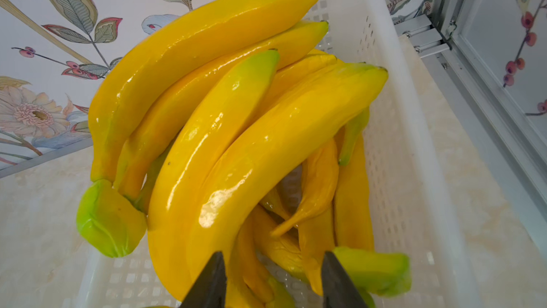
The side-to-side move that centers the gripper on the yellow banana at 167,115 is 8.4 cm left.
Reaching the basket at 121,285 means the fingers travel 13.0 cm left, 11.0 cm down and 6.3 cm forward.
In the wrist camera image, the vertical offset of the yellow banana at 167,115 from the gripper's pointing line is 1.5 cm up.
Measured along the approach axis, the fingertips are short of the yellow banana at 167,115 by 10.6 cm.
